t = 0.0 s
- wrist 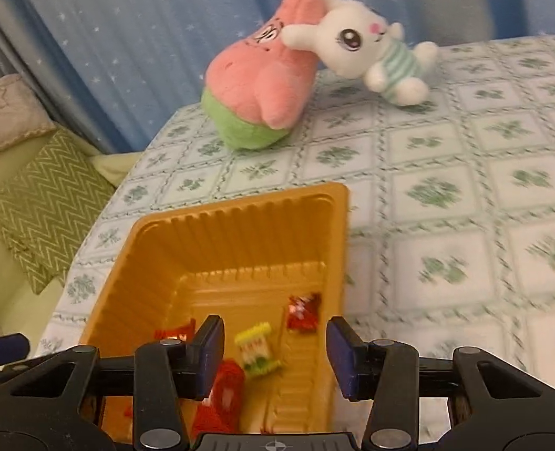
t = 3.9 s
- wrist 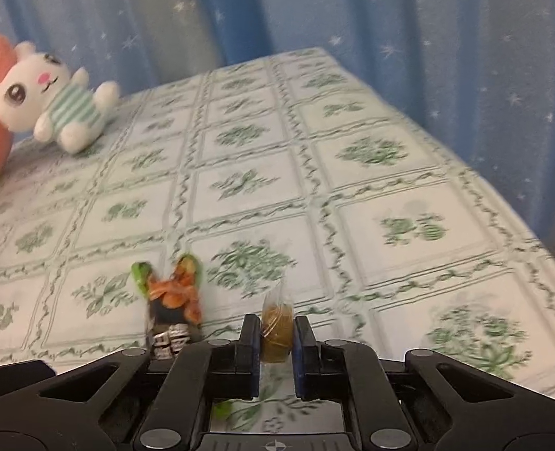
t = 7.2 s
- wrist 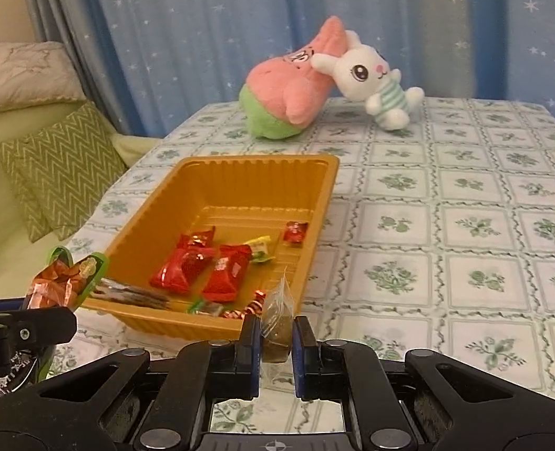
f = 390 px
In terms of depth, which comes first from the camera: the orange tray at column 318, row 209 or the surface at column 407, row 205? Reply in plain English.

It looks like the orange tray at column 318, row 209 is nearer.

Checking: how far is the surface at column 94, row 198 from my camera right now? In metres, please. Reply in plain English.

Somewhere near 1.257 m.

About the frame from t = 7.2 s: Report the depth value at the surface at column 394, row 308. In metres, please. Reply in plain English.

Roughly 0.350 m.

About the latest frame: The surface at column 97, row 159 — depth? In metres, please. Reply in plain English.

Looks like 1.278 m.

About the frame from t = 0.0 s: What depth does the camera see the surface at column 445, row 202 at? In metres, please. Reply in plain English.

0.341 m, roughly.

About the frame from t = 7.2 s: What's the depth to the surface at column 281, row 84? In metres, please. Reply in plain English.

0.616 m or so.

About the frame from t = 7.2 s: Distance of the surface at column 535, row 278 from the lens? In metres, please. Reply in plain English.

0.339 m from the camera.

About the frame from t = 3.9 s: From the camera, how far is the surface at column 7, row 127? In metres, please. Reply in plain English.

Estimated at 0.405 m.

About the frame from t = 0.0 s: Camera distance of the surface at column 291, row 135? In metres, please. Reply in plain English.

I'd estimate 0.528 m.

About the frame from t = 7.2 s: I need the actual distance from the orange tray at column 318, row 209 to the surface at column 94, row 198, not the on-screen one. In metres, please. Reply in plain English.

Roughly 1.104 m.

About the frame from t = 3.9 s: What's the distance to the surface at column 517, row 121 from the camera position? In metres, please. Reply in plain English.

Depth: 0.618 m.

